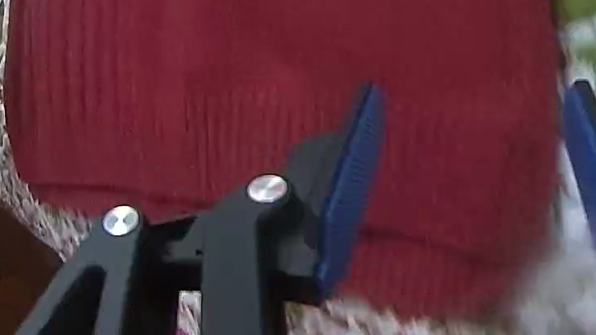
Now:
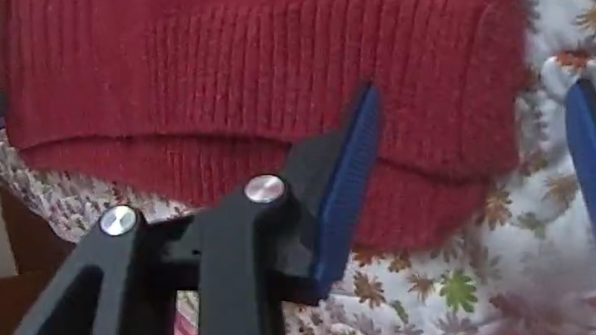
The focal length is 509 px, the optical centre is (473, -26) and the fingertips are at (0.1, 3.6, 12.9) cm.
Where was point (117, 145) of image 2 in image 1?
[146, 203]
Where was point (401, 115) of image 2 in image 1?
[445, 210]
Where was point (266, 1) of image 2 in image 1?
[308, 89]
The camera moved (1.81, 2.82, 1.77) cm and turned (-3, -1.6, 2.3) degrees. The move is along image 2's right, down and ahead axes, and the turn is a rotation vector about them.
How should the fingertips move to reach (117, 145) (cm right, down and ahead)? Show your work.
In image 1: (146, 203)
Lens distortion: too large to triangulate
Depth ≈ 20.1 cm
Right of the camera ≈ -18.1 cm
Down from the camera ≈ 8.7 cm
Offset = (right, down, depth) - fingertips = (-18.1, 8.7, 20.1) - (0.1, 3.6, 12.9) = (-18.2, 5.1, 7.2) cm
Would closing now pinch that exact spot? no
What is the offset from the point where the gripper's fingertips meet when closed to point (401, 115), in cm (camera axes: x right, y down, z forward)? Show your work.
In image 1: (445, 210)
Lens distortion: large, but it has little effect on this depth
With the camera's turn undone = (445, 210) rotated by (3, 1.6, -2.3) degrees = (468, 179)
Parallax in x = 468 - 401 = 67 px
Pixels from centre = 468 - 473 = -5 px
Depth = (focal length * move right - pixels from centre * move ahead) / parallax = (509 * 1.81 - (-5) * 1.77) / 67 = (921.29 - (-8.85)) / 67 = 930.14 / 67 = 13.9 cm
Right of the camera ≈ -2.0 cm
Down from the camera ≈ 4.0 cm
Offset = (right, down, depth) - fingertips = (-2.0, 4.0, 13.9) - (0.1, 3.6, 12.9) = (-2.1, 0.4, 1.0) cm
Would closing now pinch that exact spot? maybe
